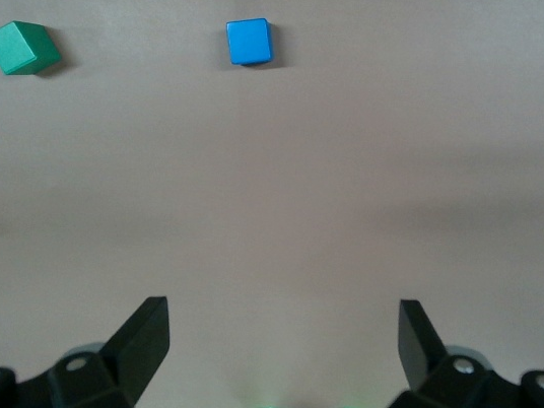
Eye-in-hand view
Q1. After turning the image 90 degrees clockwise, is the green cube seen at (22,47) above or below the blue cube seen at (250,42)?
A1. above

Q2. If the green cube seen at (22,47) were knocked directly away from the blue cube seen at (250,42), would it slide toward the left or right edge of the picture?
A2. left

